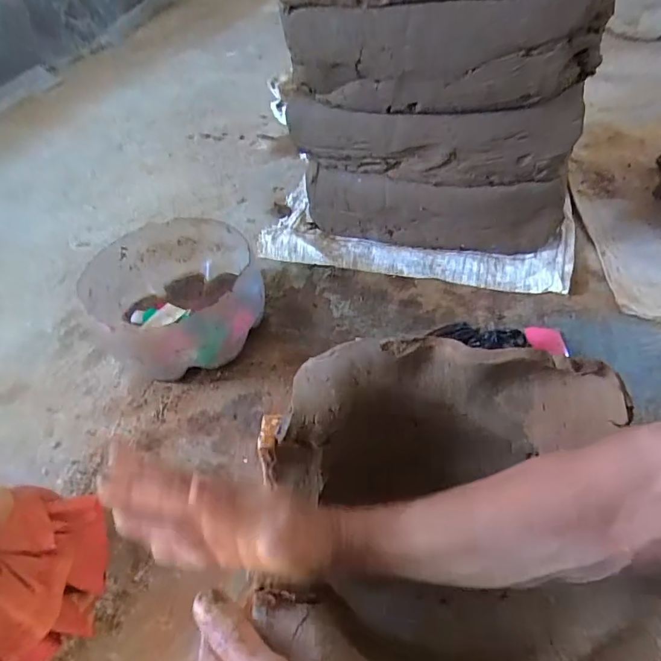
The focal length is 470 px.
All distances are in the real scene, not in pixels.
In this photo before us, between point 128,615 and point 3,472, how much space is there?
266 mm

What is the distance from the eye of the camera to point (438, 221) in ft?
2.44

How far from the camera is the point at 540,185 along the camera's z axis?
2.202ft

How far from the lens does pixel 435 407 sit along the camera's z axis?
0.47 m

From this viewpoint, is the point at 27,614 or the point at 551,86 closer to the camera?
the point at 27,614

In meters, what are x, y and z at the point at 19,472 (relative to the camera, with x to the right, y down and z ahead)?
(-0.393, 0.180, 0.594)

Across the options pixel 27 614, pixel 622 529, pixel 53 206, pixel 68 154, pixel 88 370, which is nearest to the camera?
pixel 622 529

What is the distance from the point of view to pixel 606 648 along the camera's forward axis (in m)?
0.33

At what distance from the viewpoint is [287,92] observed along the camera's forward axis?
1195 mm

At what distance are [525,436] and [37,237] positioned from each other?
3.251ft

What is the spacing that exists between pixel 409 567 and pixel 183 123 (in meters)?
1.37

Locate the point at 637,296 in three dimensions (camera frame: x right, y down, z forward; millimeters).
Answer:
(452, -50, 689)

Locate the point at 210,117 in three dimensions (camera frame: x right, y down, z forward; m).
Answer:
(-0.353, -0.626, 1.378)

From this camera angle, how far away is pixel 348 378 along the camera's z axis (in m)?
0.45

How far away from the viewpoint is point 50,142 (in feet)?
4.37

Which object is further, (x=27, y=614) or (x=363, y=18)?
(x=363, y=18)

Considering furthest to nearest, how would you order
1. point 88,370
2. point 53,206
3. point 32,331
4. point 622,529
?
point 53,206, point 32,331, point 88,370, point 622,529

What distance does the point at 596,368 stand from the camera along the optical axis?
1.377 feet

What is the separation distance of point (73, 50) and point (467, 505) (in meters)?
2.23

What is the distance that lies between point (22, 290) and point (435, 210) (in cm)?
74.1

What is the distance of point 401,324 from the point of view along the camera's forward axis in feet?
2.31

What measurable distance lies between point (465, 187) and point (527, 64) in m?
0.18

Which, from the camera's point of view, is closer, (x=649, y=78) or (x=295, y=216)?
(x=295, y=216)
